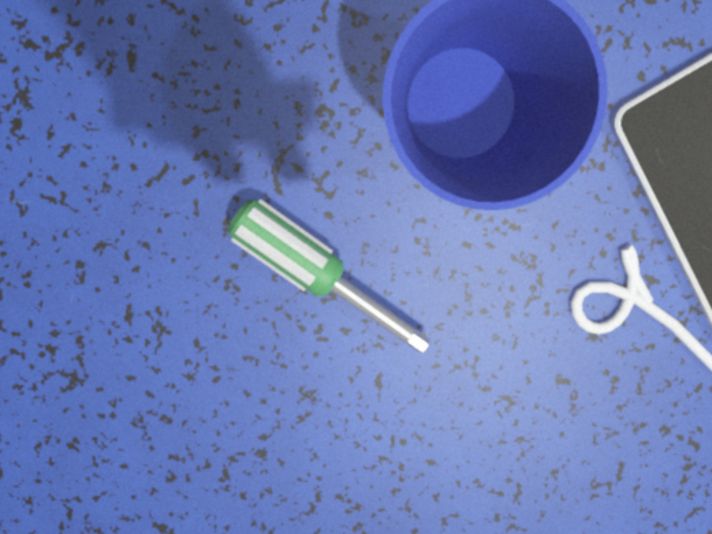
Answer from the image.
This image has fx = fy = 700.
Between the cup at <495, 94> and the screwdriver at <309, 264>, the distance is 0.12 m.
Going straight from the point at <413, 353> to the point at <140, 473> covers 0.17 m.
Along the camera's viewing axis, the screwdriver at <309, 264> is 0.34 m out.
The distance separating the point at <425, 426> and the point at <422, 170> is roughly 0.17 m.
